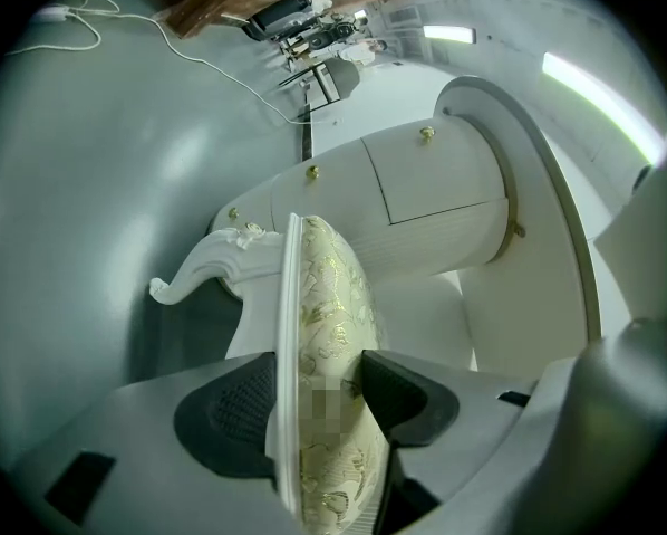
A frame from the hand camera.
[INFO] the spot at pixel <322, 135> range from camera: 1.473 m
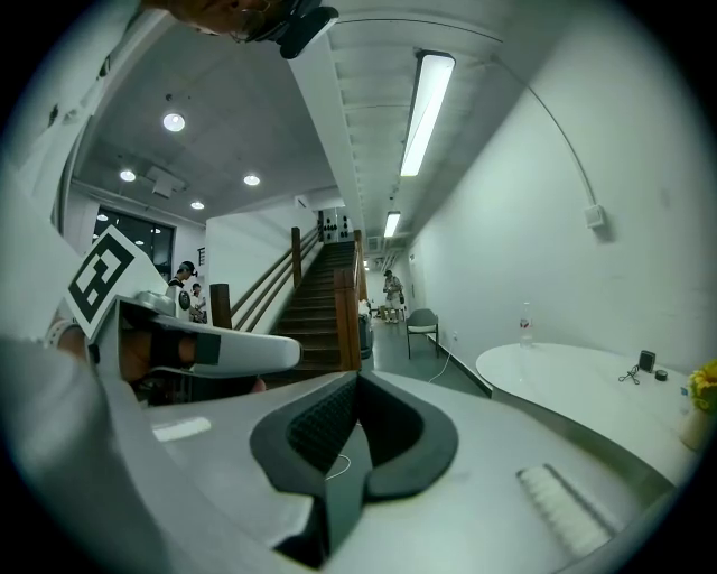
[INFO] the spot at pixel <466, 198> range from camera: 1.493 m
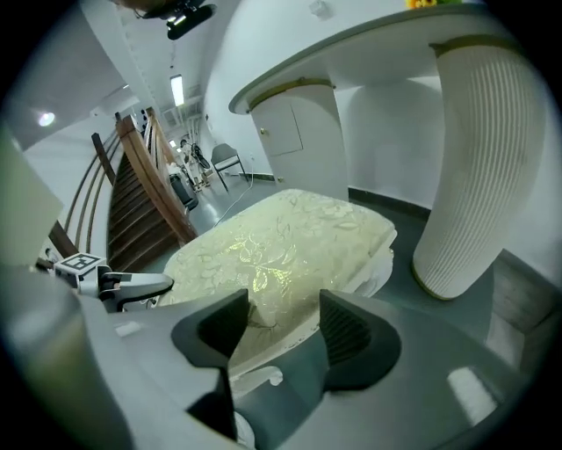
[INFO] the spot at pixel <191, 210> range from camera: 2.239 m
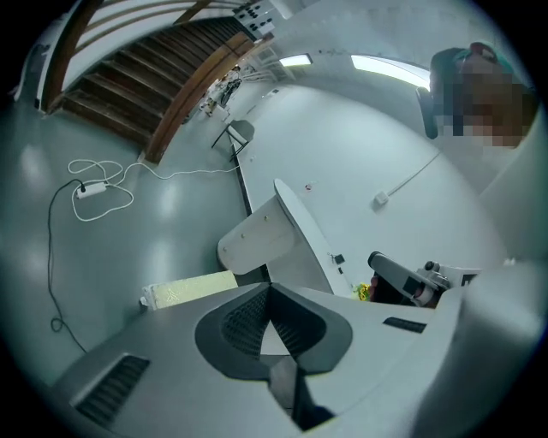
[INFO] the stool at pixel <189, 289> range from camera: 0.377 m
